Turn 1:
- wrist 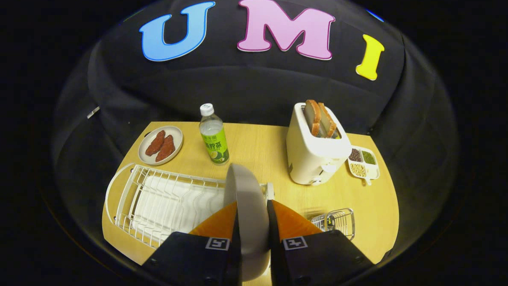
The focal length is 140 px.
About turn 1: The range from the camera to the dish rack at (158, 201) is 29cm.
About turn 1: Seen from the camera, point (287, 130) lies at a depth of 57cm.
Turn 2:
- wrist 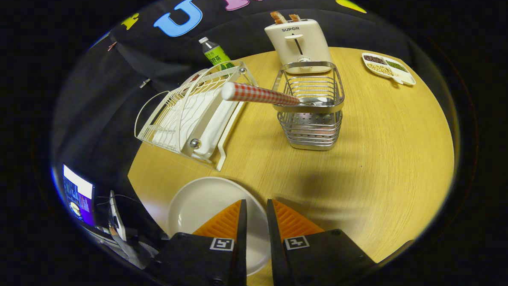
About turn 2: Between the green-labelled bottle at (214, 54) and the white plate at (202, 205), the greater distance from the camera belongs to the green-labelled bottle.
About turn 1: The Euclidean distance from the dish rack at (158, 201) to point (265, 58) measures 60cm.
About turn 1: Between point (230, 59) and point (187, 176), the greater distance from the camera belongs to point (230, 59).
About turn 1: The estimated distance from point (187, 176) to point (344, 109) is 72cm.
